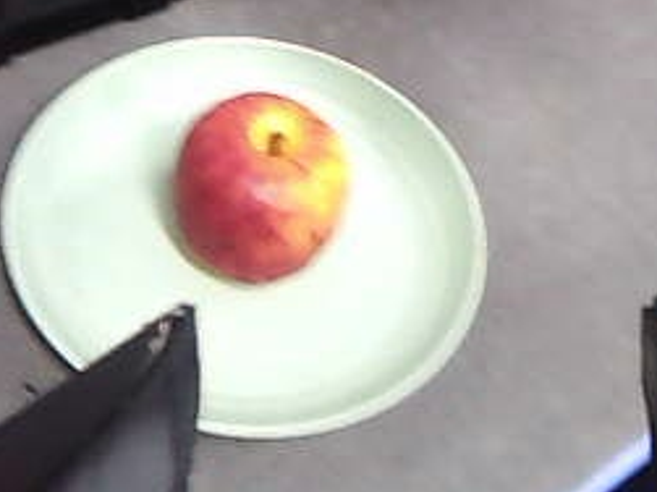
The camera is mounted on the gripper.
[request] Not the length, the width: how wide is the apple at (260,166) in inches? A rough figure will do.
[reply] 3 inches
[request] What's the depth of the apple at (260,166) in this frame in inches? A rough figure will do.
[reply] 18 inches
